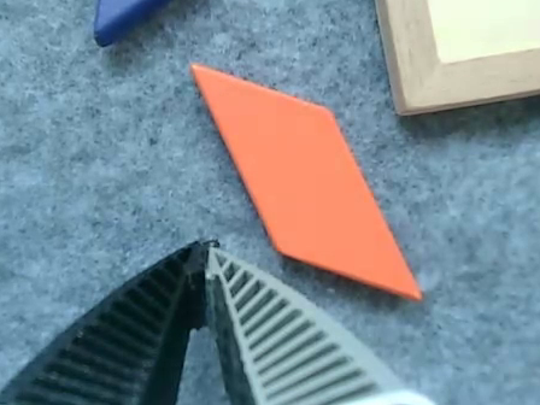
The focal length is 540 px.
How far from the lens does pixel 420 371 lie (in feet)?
0.437

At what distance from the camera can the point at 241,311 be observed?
10.0 centimetres

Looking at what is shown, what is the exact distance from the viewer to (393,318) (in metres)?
0.133

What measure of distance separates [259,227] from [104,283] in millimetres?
41

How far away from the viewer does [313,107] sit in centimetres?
12.3

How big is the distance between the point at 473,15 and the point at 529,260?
6.0 centimetres

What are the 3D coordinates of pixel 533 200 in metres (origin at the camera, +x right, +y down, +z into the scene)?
(0.062, -0.001, 0.133)

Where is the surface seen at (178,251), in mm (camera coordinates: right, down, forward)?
(-20, 11, 120)

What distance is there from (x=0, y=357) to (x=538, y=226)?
0.133m

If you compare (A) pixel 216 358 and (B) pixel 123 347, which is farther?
(A) pixel 216 358

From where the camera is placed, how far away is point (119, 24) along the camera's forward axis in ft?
0.410

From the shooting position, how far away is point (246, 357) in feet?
0.291

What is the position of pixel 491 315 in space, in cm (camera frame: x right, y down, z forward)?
(5.2, 2.6, 13.3)

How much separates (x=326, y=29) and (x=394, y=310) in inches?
2.74

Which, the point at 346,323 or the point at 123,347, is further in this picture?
the point at 346,323

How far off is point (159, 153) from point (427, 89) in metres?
0.064

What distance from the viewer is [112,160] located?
5.18 inches

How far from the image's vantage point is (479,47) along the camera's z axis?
13.0 centimetres

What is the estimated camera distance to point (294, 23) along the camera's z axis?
13.2cm

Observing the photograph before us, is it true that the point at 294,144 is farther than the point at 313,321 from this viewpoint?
Yes

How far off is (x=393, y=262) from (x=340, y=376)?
0.043 meters
